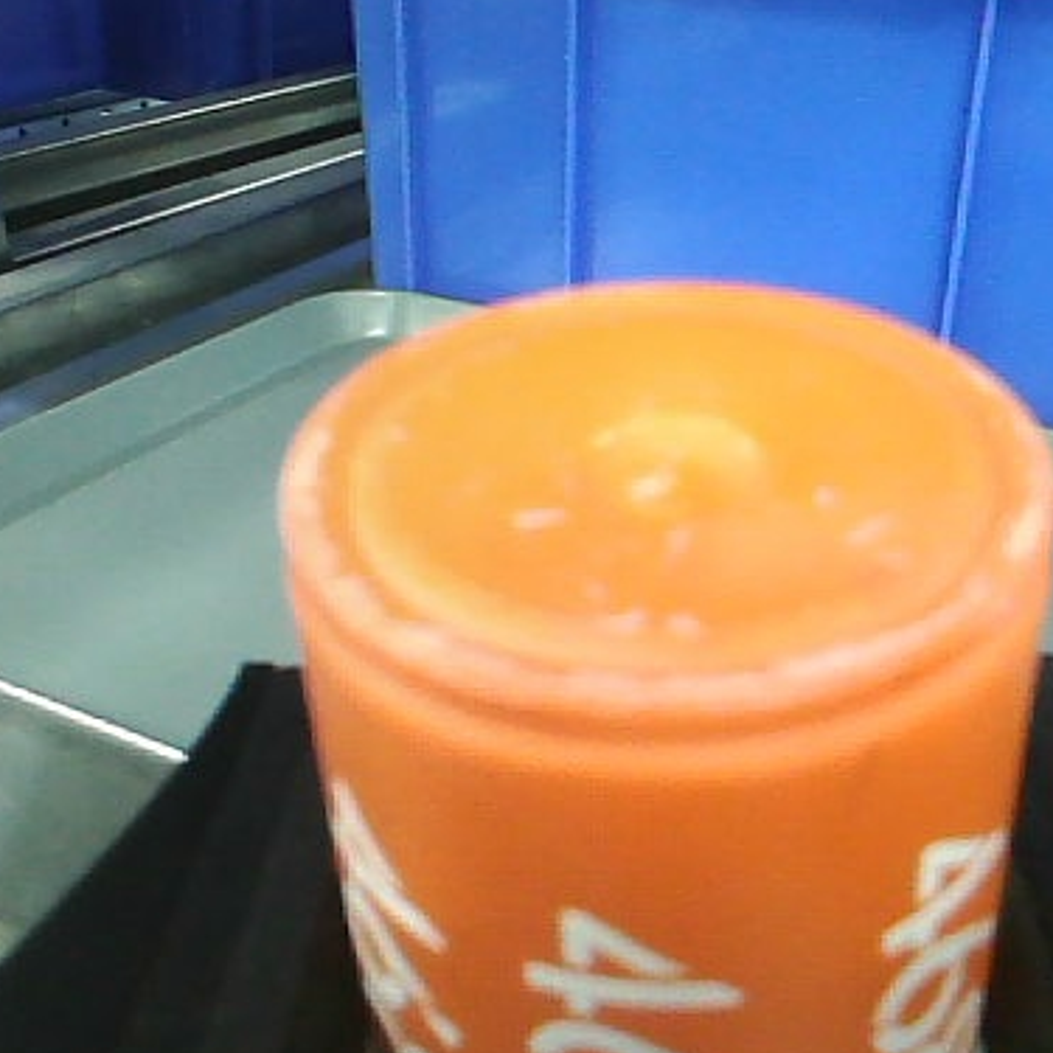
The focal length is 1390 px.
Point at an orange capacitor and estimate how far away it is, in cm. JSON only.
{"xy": [669, 560], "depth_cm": 7.7}
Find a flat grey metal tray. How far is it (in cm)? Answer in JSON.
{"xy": [40, 560], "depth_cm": 37.4}
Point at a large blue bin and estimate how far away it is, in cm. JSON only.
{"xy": [880, 113], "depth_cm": 43.7}
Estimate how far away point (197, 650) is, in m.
0.338
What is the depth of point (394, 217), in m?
0.532
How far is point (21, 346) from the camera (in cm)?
48.6
